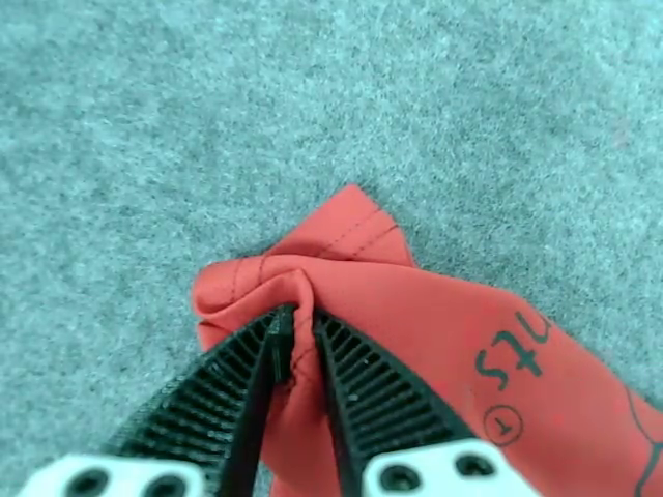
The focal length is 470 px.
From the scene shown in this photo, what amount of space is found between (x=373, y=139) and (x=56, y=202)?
9.2cm

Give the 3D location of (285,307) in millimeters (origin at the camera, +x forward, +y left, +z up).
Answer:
(127, 9, -17)

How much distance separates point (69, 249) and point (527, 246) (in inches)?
5.41

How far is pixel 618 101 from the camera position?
158 millimetres

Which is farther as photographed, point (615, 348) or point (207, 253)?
point (615, 348)

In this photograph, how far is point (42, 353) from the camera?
0.13m

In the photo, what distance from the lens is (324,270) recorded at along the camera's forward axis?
0.13 meters

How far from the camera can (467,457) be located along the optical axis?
7.3 cm

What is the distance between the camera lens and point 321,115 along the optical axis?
0.14 metres

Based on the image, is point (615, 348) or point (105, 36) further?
point (615, 348)

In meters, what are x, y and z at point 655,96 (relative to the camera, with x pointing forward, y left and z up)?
(0.160, -0.115, 0.050)

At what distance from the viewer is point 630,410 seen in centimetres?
14.4

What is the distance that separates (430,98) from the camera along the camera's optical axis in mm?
148

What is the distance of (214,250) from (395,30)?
87mm

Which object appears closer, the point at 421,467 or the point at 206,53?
the point at 421,467

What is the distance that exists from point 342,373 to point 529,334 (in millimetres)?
70

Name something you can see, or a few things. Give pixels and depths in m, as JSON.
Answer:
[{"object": "red shirt", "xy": [414, 321], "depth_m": 0.136}]

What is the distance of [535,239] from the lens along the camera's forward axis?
153 mm
